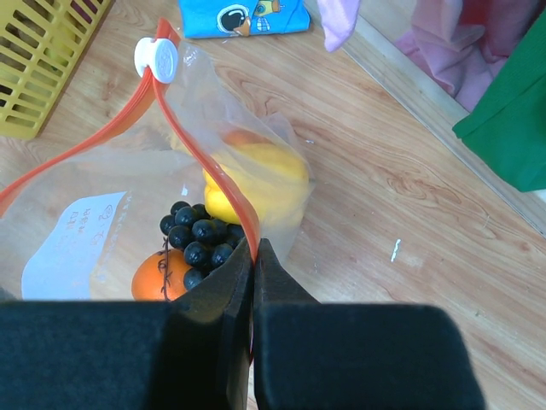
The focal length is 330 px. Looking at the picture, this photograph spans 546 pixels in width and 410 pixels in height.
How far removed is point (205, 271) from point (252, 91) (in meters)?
0.25

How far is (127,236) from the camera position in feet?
1.30

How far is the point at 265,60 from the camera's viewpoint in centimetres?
40.0

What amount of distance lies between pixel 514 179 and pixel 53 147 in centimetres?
50.6

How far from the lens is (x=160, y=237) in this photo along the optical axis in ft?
1.29

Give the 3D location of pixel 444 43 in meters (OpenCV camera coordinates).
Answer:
(0.151, -0.138, 0.286)

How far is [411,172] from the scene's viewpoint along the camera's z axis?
14.62 inches

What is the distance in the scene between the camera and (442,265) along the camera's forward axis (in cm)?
36.0

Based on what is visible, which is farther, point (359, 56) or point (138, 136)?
point (138, 136)

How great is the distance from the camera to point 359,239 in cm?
37.1

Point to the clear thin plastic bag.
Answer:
(111,172)

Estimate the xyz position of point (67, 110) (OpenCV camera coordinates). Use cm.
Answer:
(-26.1, -11.8, 42.3)

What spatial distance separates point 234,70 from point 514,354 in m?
0.44

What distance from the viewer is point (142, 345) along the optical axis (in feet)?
0.10

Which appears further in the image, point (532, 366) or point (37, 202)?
point (37, 202)

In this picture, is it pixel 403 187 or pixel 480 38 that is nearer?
pixel 480 38

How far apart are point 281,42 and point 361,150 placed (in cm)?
16.4

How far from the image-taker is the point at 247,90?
0.40 metres
